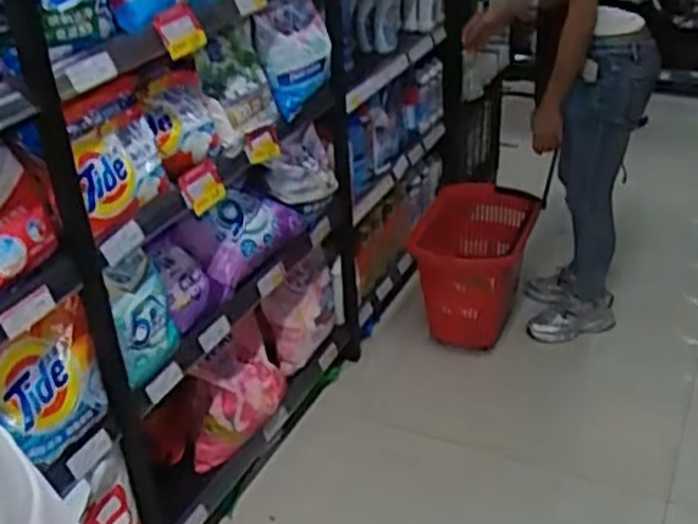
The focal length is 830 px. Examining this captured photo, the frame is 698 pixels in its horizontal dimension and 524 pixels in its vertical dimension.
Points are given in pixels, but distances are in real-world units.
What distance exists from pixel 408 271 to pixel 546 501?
0.729 metres

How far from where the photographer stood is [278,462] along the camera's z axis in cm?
211.9

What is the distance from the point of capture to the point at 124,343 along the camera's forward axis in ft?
4.846

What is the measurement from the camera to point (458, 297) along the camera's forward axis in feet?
7.673

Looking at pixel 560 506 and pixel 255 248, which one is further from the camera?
pixel 560 506

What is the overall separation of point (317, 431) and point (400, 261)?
531mm

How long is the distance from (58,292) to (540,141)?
4.450 feet

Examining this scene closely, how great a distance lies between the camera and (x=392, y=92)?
251.2 cm

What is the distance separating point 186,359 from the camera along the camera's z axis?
163.9 cm

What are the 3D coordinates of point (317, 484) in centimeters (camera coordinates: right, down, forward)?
(-8.0, 56.6, 211.9)

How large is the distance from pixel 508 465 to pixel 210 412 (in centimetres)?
79.0

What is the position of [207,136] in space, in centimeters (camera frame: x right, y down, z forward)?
(-26.7, -23.9, 158.7)

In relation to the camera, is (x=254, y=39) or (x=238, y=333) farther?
(x=238, y=333)

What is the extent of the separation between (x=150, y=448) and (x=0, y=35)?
1.006 meters

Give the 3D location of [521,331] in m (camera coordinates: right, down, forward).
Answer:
(0.495, 0.200, 2.363)

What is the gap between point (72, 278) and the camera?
135.3 centimetres

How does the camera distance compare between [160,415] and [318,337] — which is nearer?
[160,415]

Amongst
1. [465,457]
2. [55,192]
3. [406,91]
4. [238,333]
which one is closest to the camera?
[55,192]

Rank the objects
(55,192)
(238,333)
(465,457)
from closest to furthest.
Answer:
(55,192) < (238,333) < (465,457)

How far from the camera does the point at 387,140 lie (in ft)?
7.698

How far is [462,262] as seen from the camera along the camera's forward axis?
228.1cm

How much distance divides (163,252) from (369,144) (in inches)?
30.09

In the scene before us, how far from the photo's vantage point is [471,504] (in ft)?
7.162
